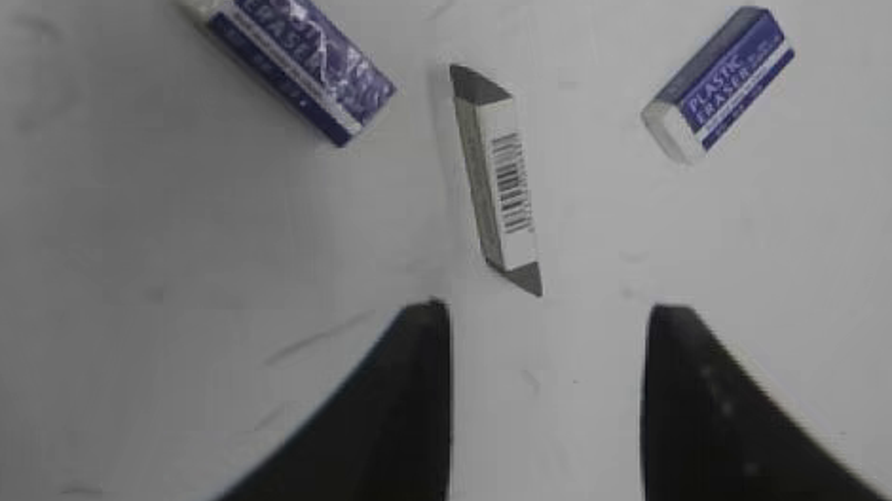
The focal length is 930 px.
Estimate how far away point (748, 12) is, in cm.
27.3
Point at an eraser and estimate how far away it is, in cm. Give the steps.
Position in the image: (699, 105)
Edges: (661, 144), (776, 24)
Size in the image = sqrt((776 - 661)^2 + (144 - 24)^2) = 166 px
Physical size: about 4.8 cm
Distance = focal length * physical size / size in the image = 930 * 4.8 / 166 = 26.9 cm
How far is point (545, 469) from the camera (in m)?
0.28
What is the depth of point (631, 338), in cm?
28.2
